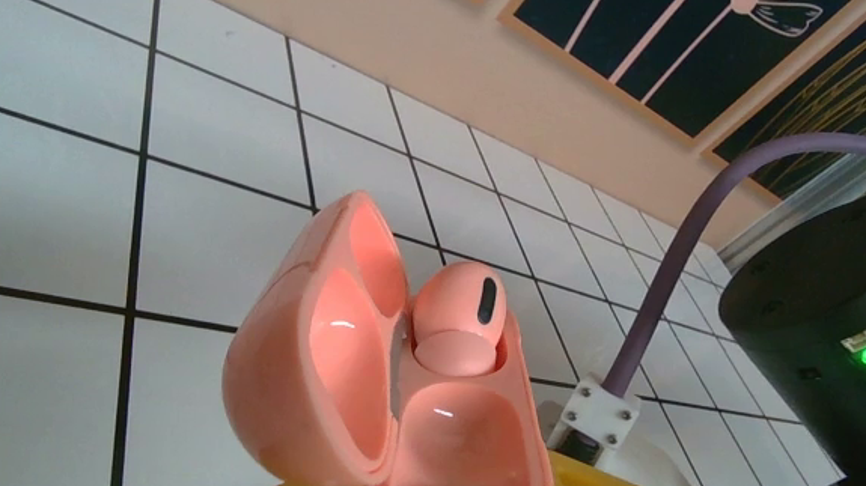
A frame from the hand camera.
The pink earbud at (460, 306) is approximately 1.4 centimetres in width.
The salmon-pink charging case at (320, 366) has a depth from the camera of 6.5 centimetres.
